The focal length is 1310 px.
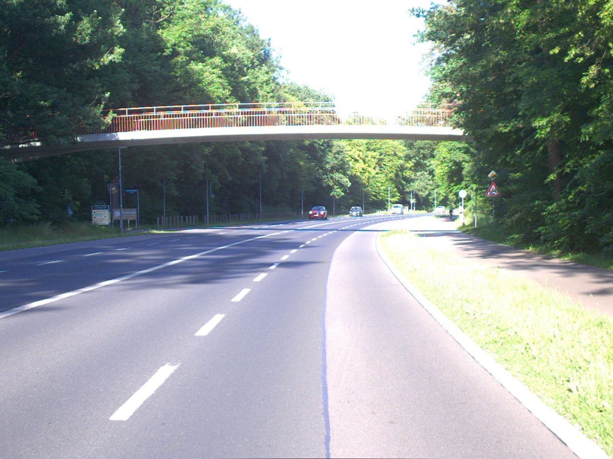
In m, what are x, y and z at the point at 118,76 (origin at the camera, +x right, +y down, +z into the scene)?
(-11.10, -8.97, 77.49)

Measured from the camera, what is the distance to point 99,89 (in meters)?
77.2

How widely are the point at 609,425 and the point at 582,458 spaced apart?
100cm

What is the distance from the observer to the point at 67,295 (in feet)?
69.1

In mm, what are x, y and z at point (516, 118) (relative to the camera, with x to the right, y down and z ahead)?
(6793, -3575, 42387)

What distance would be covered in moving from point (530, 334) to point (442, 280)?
35.5 ft

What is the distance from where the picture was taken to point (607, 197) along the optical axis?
3589cm

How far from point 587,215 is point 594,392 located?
28.7 meters

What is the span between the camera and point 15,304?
18820mm

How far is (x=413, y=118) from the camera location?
235ft

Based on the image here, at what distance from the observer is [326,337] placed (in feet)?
48.6

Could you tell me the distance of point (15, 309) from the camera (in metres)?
17.9

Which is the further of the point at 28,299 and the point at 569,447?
the point at 28,299

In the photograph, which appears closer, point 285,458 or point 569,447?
point 285,458

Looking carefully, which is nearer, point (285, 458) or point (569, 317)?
point (285, 458)

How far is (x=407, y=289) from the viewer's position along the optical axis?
24035 millimetres

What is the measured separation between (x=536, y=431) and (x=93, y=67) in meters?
63.1

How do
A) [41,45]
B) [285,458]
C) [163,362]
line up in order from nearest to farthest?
[285,458] → [163,362] → [41,45]

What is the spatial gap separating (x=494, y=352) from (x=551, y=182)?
30.0 m

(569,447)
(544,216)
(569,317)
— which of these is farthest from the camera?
(544,216)

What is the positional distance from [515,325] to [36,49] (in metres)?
55.0

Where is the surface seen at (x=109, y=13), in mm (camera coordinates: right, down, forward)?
(-11432, -12479, 76272)

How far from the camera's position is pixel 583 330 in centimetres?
1468
